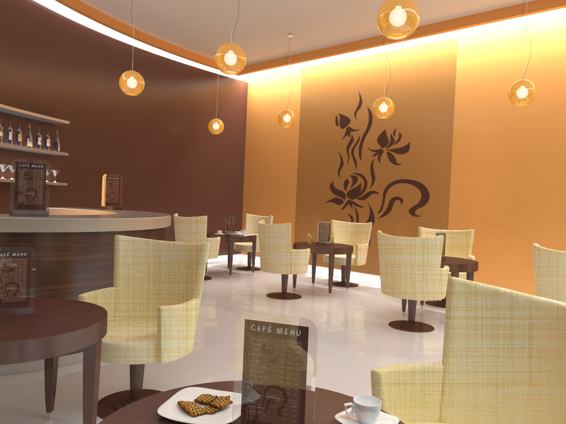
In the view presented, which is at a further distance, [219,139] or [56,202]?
[219,139]

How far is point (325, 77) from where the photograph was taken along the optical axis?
9104mm

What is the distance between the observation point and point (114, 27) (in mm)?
7590

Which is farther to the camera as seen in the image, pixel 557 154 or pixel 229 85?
pixel 229 85

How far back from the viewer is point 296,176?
956 centimetres

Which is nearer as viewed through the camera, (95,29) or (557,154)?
(557,154)

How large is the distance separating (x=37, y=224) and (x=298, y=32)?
5691 mm

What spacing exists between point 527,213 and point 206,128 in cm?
597

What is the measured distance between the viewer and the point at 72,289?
142 inches

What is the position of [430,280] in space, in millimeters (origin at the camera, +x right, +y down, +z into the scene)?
(1479, 691, 4920)

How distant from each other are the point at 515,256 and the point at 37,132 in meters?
6.79

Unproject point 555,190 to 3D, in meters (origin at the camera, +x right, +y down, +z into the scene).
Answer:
(3.60, -0.29, 6.49)

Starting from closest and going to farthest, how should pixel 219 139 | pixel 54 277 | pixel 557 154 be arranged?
pixel 54 277 → pixel 557 154 → pixel 219 139

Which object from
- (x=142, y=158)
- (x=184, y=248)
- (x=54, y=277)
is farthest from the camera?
(x=142, y=158)

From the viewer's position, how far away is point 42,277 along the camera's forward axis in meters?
3.47

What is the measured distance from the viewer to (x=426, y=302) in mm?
6574

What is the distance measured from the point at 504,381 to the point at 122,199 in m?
7.37

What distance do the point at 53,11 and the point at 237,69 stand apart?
380 centimetres

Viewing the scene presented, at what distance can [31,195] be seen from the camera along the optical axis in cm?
359

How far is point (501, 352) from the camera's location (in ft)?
6.05

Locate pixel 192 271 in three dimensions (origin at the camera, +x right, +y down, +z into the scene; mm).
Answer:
(-581, 386, 3153)

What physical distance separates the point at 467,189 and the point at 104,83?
19.2 ft

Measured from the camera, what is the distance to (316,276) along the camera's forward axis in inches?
335
